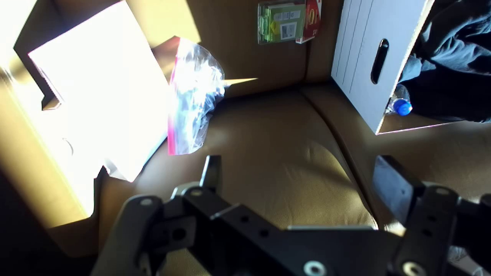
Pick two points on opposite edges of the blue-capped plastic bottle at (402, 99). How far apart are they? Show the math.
Actual span ≈ 5.7 cm
Opposite edges: (397, 113), (406, 89)
Apparent span = sqrt((406 - 397)^2 + (113 - 89)^2) = 26 px
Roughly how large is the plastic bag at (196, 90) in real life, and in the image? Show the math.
Actual span ≈ 24.8 cm
Opposite edges: (194, 151), (199, 45)
Apparent span = sqrt((199 - 194)^2 + (151 - 45)^2) = 106 px
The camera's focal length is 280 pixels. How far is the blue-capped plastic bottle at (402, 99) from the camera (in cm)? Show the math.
Depth = focal length * actual span / apparent span = 280 * 5.7 / 26 = 61.4 cm
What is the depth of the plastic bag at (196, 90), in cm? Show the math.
Depth = focal length * actual span / apparent span = 280 * 24.8 / 106 = 65.5 cm
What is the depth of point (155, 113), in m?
0.655
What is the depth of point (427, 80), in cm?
66.8
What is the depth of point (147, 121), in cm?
63.4
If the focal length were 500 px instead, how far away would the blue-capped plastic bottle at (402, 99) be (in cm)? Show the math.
Depth = focal length * actual span / apparent span = 500 * 5.7 / 26 = 109.6 cm
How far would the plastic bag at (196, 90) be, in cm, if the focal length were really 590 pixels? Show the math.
Depth = focal length * actual span / apparent span = 590 * 24.8 / 106 = 138.0 cm
